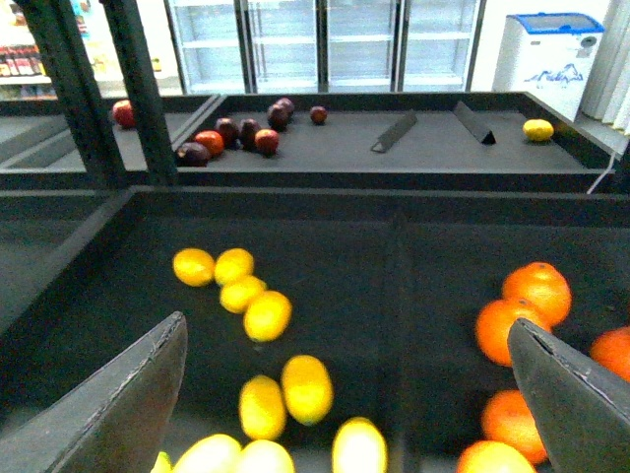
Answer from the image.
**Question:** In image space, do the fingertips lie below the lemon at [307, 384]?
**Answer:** no

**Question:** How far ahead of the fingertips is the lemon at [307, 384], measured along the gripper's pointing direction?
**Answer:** about 10.2 in

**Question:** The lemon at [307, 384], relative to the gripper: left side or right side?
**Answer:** left

